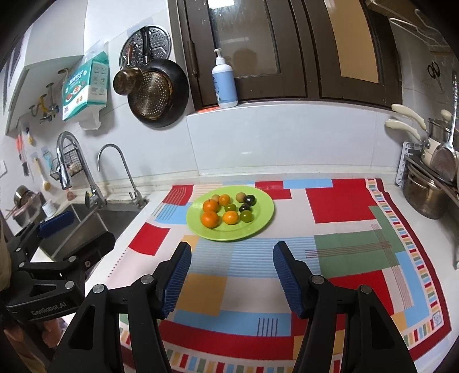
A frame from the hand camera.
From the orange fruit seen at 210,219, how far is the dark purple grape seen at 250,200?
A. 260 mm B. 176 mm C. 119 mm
C.
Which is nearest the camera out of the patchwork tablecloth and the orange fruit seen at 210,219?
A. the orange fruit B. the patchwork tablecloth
B.
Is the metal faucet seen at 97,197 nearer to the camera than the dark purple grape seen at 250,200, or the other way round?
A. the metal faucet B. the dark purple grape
B.
